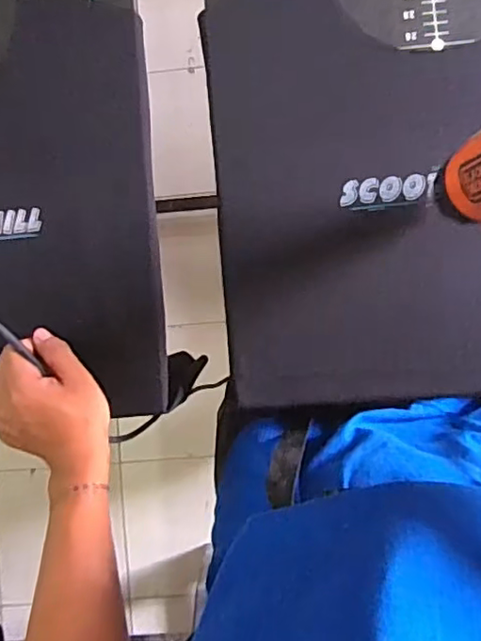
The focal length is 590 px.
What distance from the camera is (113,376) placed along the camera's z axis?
21.18 inches

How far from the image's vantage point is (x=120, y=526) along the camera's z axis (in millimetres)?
1526

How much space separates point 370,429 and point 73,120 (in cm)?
38.1

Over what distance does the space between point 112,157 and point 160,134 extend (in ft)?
1.09

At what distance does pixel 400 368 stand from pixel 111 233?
11.29 inches

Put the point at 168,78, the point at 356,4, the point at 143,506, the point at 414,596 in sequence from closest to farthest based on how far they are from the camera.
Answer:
the point at 414,596 → the point at 356,4 → the point at 168,78 → the point at 143,506

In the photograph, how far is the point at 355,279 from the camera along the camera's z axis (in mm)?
533

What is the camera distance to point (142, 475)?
1530mm

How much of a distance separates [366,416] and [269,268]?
152 millimetres

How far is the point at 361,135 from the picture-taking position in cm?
50.9

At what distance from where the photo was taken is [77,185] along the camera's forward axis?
0.53 metres

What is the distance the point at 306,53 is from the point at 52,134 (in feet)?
0.82

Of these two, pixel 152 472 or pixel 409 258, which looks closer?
pixel 409 258

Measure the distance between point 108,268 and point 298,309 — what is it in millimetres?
176

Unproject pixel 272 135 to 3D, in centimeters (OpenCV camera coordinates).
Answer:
(2.9, -17.0, 51.0)

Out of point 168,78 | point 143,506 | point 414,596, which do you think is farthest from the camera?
point 143,506

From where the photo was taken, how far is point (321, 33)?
500mm

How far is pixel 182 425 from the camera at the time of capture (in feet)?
5.07

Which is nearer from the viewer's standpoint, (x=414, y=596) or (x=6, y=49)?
(x=414, y=596)

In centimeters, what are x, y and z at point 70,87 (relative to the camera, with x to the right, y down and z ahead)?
(-16.0, -22.1, 52.2)

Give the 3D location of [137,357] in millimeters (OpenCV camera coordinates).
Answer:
(-92, 28, 541)

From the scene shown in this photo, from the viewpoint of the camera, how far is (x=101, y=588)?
47.1cm

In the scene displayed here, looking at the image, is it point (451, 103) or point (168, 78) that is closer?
point (451, 103)
